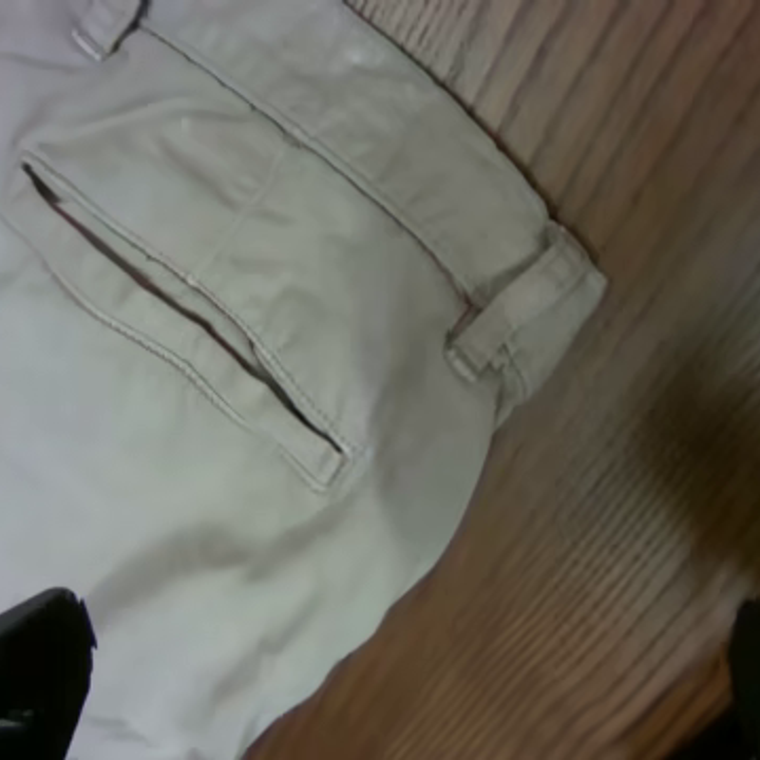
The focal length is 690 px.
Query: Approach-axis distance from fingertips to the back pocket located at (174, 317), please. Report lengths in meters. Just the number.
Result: 0.148
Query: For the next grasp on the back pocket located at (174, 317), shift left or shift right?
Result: left
